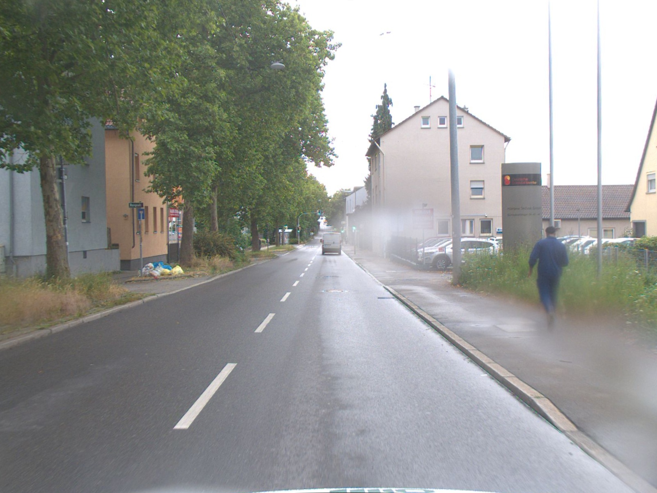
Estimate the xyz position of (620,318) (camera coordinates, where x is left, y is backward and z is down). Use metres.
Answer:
(-4.71, -10.60, 1.11)

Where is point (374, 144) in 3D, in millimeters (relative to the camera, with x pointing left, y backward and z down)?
(-3992, -57440, -8437)

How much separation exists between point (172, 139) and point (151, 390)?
1810cm

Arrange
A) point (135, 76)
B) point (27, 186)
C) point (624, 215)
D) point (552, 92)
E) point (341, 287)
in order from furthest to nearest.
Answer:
point (624, 215) → point (27, 186) → point (341, 287) → point (552, 92) → point (135, 76)

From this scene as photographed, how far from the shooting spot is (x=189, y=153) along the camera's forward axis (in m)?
25.8

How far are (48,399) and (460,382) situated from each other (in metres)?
4.35

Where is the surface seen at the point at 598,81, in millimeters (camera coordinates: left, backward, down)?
(-5777, -14003, -3373)

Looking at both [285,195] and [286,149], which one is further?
[285,195]

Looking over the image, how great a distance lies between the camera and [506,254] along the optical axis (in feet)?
65.4

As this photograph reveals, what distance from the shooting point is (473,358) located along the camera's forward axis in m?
8.99

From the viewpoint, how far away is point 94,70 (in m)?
13.3

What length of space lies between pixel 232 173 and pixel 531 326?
26383 mm

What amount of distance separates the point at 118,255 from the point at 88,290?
23159 mm

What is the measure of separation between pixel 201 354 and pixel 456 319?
5.41m

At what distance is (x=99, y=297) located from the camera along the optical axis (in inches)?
596

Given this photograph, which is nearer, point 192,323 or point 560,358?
point 560,358

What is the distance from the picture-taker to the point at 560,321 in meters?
10.7

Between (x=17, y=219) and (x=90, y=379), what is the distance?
2071 centimetres

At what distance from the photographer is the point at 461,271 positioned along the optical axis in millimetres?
22071

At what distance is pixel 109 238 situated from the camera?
3474 cm

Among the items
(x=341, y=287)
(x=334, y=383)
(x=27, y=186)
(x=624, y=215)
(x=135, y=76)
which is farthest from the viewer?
(x=624, y=215)

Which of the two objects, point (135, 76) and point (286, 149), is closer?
point (135, 76)

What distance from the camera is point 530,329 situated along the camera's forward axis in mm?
11023
